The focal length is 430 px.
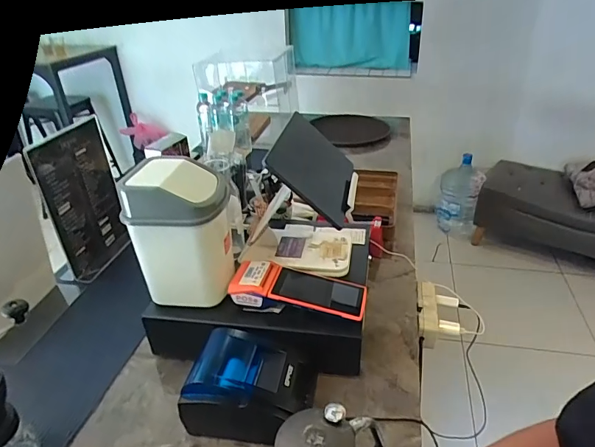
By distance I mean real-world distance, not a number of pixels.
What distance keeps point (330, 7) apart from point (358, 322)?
138.2 centimetres

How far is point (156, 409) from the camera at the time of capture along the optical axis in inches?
26.58

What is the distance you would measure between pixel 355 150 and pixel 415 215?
59.48 inches

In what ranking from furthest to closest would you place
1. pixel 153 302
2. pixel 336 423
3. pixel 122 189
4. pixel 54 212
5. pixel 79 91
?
1. pixel 79 91
2. pixel 54 212
3. pixel 153 302
4. pixel 122 189
5. pixel 336 423

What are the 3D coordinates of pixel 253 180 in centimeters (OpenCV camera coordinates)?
(-9.7, -9.7, 97.0)

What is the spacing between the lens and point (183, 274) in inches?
26.16

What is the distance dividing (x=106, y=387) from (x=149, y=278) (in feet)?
0.658

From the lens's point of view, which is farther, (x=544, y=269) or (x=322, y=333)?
(x=544, y=269)

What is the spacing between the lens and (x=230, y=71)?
9.118 feet

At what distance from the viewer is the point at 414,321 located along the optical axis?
31.77 inches

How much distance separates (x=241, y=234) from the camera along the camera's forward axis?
82.6 centimetres

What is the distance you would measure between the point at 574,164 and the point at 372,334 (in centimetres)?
223.8

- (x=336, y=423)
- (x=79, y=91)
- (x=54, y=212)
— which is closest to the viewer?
(x=336, y=423)

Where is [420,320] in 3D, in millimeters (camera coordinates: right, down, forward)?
(243, 191, 827)

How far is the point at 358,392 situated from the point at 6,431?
0.477 meters

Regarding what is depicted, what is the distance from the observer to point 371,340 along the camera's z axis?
77.7 cm

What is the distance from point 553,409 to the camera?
197.6 cm

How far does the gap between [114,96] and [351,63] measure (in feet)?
4.603

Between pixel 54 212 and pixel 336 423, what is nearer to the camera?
pixel 336 423

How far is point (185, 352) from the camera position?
73.7 centimetres

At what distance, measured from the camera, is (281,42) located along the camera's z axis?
7.395ft

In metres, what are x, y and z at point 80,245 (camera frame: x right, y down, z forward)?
(-0.465, 0.048, 0.954)

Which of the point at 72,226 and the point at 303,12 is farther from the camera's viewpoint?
the point at 303,12
